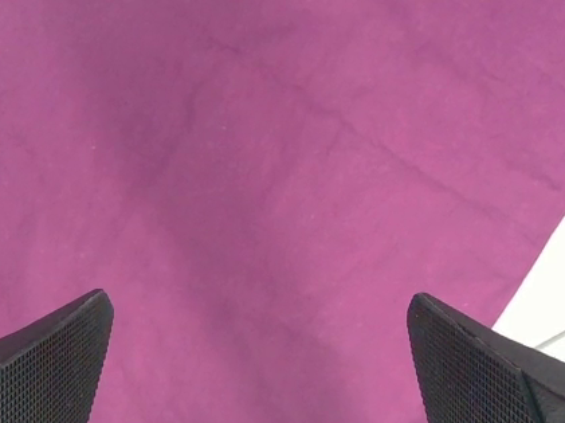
i need the depth for the spot at <183, 243>
36.4 cm
i need the depth for the spot at <210, 31>
34.2 cm
i need the depth for the spot at <384, 11>
36.6 cm
i need the depth for the spot at <180, 167>
35.4 cm
i need the depth for the spot at <329, 112>
37.1 cm
i need the depth for the spot at <538, 51>
39.8 cm
